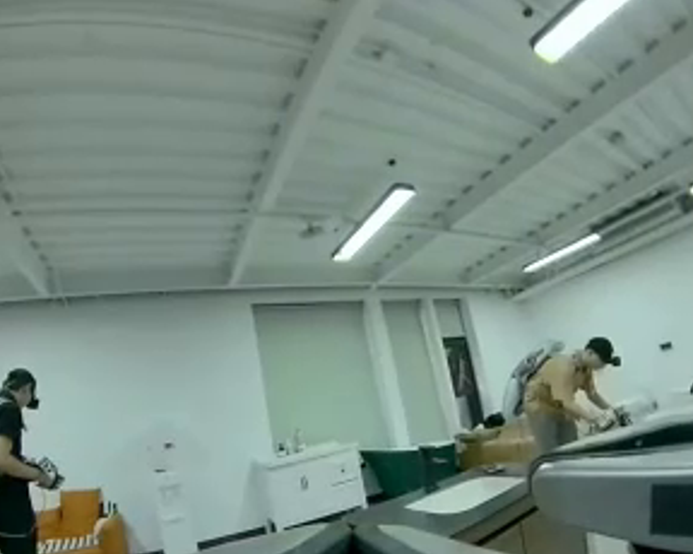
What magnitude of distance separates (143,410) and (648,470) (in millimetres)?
3781

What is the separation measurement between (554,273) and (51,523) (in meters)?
6.874

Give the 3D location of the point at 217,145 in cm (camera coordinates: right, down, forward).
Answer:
(-80.2, -84.9, 225.4)

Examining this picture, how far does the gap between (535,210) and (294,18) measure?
10.988ft

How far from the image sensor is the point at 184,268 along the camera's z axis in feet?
12.040

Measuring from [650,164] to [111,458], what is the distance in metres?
6.060

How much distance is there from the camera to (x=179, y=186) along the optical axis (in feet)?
8.271

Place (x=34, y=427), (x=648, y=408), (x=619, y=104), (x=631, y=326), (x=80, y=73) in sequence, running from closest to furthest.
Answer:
(x=80, y=73)
(x=619, y=104)
(x=34, y=427)
(x=648, y=408)
(x=631, y=326)

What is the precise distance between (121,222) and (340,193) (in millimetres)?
1780

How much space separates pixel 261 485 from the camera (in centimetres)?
305.9

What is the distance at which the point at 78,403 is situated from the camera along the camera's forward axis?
2.810 metres

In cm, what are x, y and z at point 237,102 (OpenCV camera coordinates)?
(-60.2, -99.4, 198.4)

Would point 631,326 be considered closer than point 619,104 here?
No

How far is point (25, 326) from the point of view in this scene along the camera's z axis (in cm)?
285.5

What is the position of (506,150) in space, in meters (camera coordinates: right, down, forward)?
(1.279, -1.059, 2.848)

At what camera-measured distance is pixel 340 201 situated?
3.165m

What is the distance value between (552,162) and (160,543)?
16.382ft

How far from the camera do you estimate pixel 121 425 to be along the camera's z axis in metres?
2.900

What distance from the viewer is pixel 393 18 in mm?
1677

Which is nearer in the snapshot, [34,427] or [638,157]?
[34,427]

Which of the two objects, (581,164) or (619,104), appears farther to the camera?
(581,164)

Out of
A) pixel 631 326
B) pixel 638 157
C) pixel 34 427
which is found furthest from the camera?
pixel 631 326

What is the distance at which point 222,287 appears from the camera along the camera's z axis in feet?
12.277
